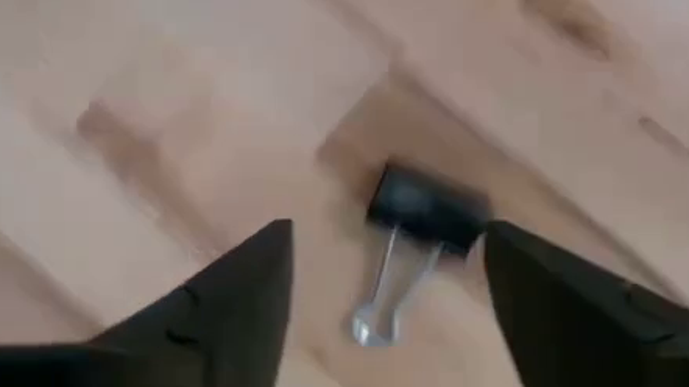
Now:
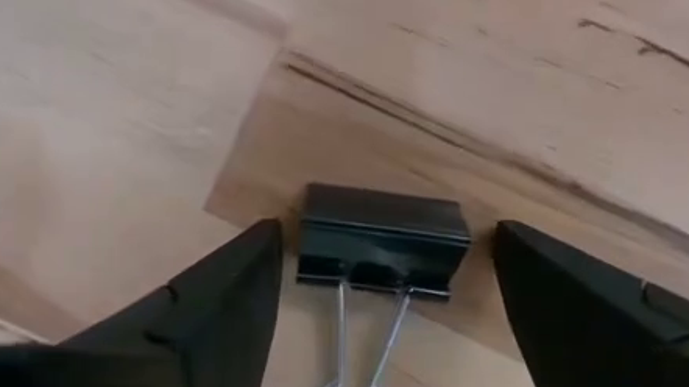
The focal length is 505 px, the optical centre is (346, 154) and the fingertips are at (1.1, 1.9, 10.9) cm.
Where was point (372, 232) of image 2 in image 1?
[422, 202]
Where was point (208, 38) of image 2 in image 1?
[346, 44]
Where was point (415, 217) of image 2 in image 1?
[454, 199]
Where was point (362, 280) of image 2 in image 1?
[408, 232]
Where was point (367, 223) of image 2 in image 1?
[420, 196]
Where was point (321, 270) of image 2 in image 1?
[382, 219]
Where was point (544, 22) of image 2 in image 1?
[577, 88]
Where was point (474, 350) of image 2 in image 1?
[475, 305]
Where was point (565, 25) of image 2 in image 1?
[590, 93]
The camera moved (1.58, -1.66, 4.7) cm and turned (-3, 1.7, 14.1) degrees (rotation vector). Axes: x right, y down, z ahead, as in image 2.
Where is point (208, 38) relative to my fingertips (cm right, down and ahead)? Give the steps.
Same point in image 1: (346, 44)
Lens distortion: small
Without the rotation = (346, 44) rotated by (3, -1.7, -14.1) degrees = (301, 21)
Disparity in x = 301 - 208 = 93 px
Pixels from centre = 301 - 346 = -45 px
Depth = (focal length * move right - pixels from centre * move ahead) / disparity = (505 * 1.58 - (-45) * 4.7) / 93 = (797.9 - (-211.5)) / 93 = 1009.4 / 93 = 10.9 cm
Right of the camera = (x - centre x) * depth / focal length = (208 - 346) * 10.9 / 505 = -3.0 cm
Down from the camera = (y - centre y) * depth / focal length = (38 - 154) * 10.9 / 505 = -2.5 cm
From the fingertips = (right, down, depth) - fingertips = (-3.0, -2.5, 10.9) - (1.1, 1.9, 10.9) = (-4.1, -4.4, 0.0) cm
Would the fingertips close on that exact spot? no
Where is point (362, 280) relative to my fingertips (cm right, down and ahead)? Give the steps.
Same point in image 1: (408, 232)
Lens distortion: small
Without the rotation = (408, 232) rotated by (3, -1.7, -14.1) degrees = (406, 190)
Disparity in y = 190 - 280 = -90 px
Pixels from centre = 190 - 154 = 36 px
Depth = (focal length * move down - pixels from centre * move ahead) / disparity = (505 * (-1.66) - 36 * 4.7) / (-90) = (-838.3 - 169.2) / (-90) = -1007.5 / (-90) = 11.2 cm
Right of the camera = (x - centre x) * depth / focal length = (362 - 346) * 11.2 / 505 = 0.4 cm
Down from the camera = (y - centre y) * depth / focal length = (280 - 154) * 11.2 / 505 = 2.8 cm
From the fingertips = (right, down, depth) - fingertips = (0.4, 2.8, 11.2) - (1.1, 1.9, 10.9) = (-0.7, 0.9, 0.3) cm
Would the fingertips close on that exact spot? yes
